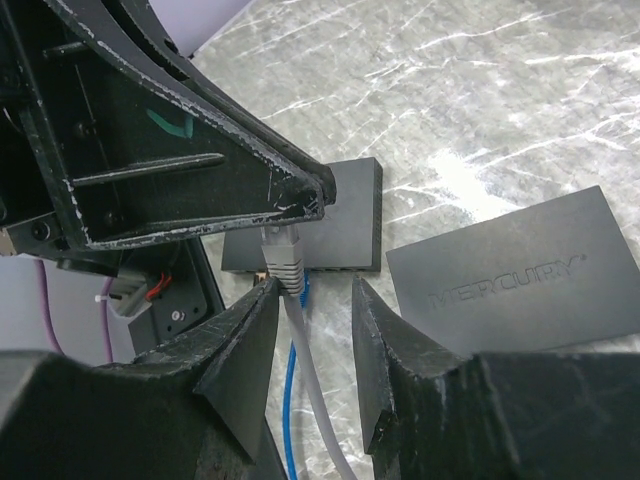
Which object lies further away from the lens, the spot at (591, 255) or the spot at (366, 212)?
the spot at (366, 212)
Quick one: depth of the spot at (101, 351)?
46.6cm
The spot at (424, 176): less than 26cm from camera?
no
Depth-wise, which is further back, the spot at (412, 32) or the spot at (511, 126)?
the spot at (412, 32)
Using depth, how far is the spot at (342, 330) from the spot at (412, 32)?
30.1cm
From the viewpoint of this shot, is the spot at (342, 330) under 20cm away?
no
